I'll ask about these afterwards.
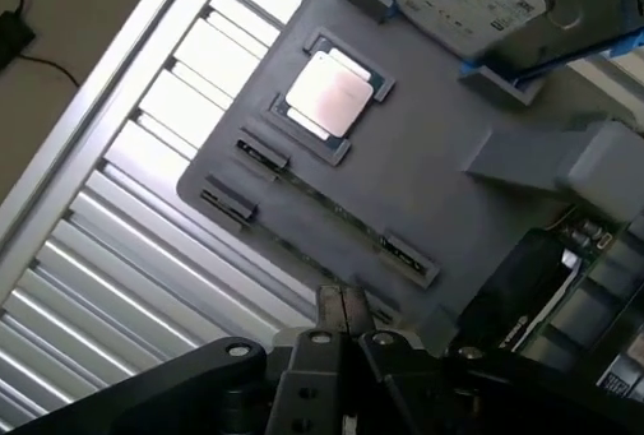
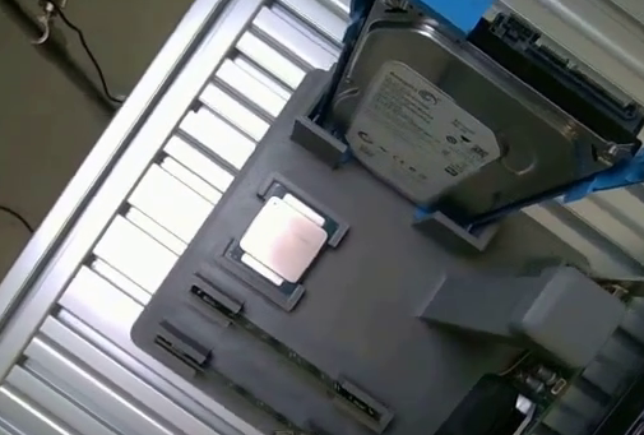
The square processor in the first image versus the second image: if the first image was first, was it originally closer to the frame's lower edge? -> No
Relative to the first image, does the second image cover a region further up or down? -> Up
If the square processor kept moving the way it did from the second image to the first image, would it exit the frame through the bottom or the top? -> The top
